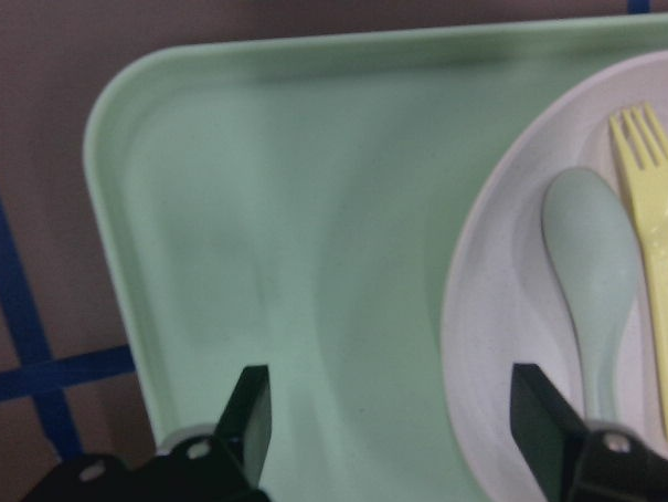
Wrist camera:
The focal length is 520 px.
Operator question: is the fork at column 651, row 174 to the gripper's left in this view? nope
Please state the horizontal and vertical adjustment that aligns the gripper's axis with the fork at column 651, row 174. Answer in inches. 4.0in to the right, then 2.5in up
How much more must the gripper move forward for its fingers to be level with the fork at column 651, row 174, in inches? approximately 2.1in
